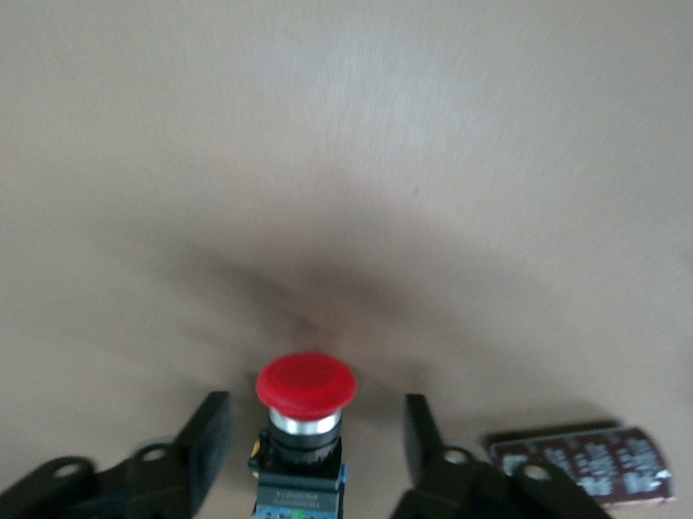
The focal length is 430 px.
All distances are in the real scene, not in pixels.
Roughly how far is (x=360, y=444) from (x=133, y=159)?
0.155 meters

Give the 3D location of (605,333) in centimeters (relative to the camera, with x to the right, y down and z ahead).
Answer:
(10.9, 3.1, 17.7)

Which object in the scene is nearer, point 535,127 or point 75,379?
point 535,127

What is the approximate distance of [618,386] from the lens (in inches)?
7.13

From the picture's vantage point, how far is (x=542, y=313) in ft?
0.578

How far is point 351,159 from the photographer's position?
16.7 centimetres

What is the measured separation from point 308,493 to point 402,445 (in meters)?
0.049

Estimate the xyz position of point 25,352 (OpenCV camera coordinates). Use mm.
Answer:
(-142, 41, 188)

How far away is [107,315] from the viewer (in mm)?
183

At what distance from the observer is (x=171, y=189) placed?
0.563 ft

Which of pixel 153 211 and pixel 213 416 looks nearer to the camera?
pixel 213 416

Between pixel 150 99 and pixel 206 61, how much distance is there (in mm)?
27

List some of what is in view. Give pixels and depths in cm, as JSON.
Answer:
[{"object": "button", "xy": [307, 384], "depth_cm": 15.8}]

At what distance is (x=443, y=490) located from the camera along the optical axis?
0.319ft

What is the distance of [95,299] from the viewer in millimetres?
182

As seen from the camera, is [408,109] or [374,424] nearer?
[408,109]

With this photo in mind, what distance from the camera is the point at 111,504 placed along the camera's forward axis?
0.102 metres

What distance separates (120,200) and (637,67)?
0.679 ft
